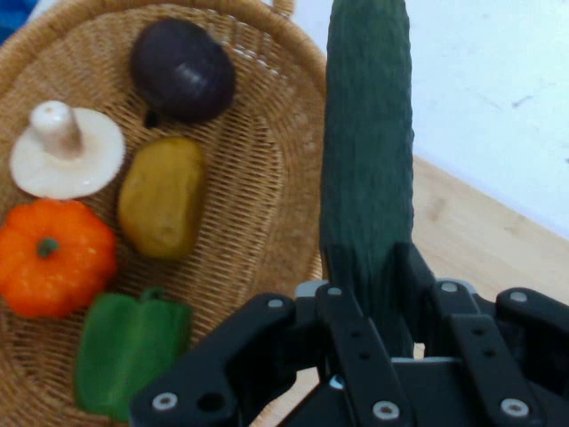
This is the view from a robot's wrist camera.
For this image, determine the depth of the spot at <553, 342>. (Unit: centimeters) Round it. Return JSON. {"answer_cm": 13}
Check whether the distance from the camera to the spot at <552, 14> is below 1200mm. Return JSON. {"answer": true}
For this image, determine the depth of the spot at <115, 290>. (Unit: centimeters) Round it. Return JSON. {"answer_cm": 40}
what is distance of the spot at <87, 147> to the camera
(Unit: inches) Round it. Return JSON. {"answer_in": 16}
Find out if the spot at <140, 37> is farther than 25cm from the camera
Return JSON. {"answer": true}
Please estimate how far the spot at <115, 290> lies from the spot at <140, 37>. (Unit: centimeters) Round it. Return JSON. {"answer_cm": 18}
